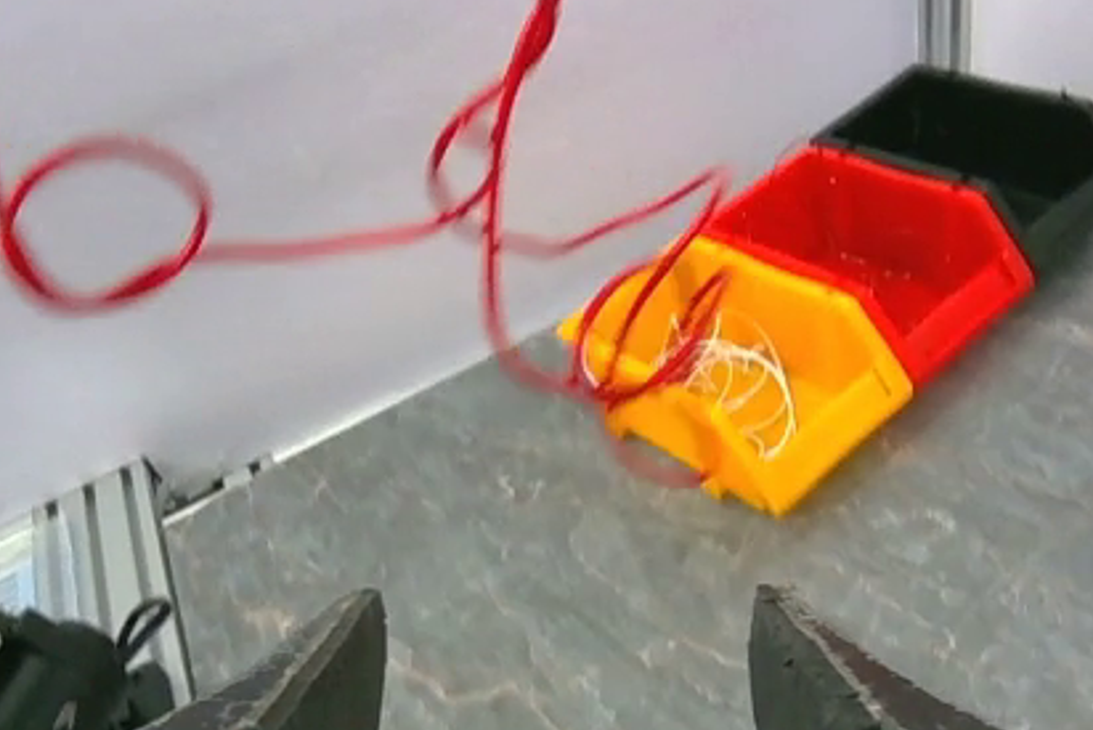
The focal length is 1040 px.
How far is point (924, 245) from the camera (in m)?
0.68
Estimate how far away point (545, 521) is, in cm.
64.5
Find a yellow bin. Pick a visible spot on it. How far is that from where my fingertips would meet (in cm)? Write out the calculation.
Where the fingertips would meet: at (563, 617), depth ≈ 14.9 cm
Yellow bin: at (799, 380), depth ≈ 66.6 cm
Forward = object depth - fingertip depth = 66.6 - 14.9 = 51.7 cm
Right of the fingertips ≈ 14.4 cm
Down from the fingertips ≈ -8.8 cm
Total distance = √(forward² + right² + down²) = √(51.7² + 14.4² + (-8.8)²) = 54.4 cm
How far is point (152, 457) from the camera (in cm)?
79.6
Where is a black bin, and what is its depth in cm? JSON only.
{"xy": [1041, 149], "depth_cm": 71.6}
